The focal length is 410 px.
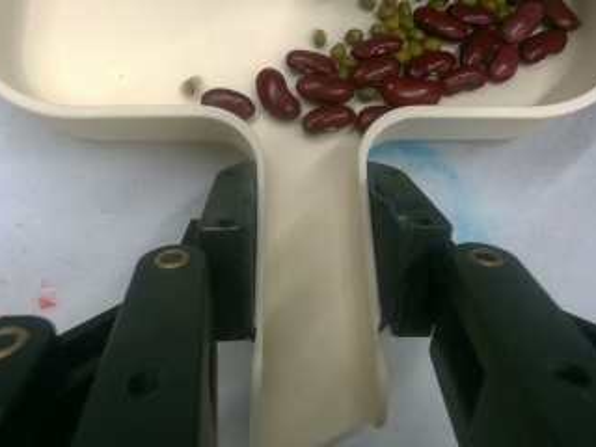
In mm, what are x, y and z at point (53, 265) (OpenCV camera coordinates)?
(-65, 11, 106)

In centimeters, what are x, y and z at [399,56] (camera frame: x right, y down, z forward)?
(2.8, -4.6, 11.1)

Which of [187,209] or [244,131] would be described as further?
[187,209]

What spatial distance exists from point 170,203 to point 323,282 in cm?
4.7

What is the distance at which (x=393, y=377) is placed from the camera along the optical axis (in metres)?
0.098

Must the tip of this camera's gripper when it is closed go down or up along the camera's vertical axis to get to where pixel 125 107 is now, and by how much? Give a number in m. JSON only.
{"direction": "up", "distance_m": 0.021}

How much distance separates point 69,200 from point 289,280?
65mm

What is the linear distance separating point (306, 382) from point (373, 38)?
0.298 ft

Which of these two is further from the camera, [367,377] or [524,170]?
[524,170]

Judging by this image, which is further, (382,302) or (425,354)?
(425,354)

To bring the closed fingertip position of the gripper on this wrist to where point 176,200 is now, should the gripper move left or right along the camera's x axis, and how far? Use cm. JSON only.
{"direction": "left", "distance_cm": 3.6}

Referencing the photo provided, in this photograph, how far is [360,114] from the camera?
0.350ft

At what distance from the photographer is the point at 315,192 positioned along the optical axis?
0.344 ft

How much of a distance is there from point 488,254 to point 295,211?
1.93 inches

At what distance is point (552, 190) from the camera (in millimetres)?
119

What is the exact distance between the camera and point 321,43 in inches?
4.52

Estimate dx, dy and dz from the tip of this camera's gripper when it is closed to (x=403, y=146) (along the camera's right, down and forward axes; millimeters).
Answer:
(27, -17, 5)

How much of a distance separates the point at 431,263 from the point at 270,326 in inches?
1.70

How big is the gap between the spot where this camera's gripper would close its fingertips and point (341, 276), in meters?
0.021

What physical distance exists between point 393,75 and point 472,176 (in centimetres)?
3.7

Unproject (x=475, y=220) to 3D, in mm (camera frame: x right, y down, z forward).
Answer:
(50, -1, 115)

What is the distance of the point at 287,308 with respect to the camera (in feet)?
0.323

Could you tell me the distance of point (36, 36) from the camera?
0.111m

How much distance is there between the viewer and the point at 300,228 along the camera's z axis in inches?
4.08

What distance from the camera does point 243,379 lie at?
95 mm
